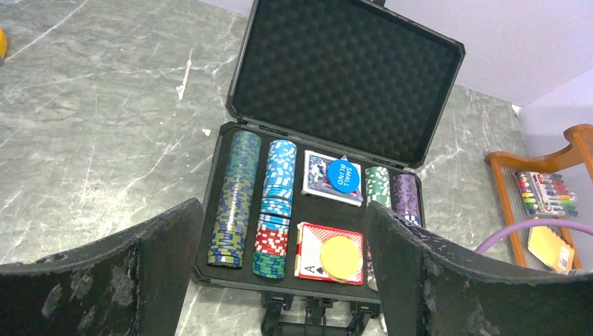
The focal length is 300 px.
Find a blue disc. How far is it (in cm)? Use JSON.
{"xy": [343, 173], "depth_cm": 41.9}
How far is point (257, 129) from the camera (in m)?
0.421
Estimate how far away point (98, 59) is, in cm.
43.3
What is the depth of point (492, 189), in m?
0.646
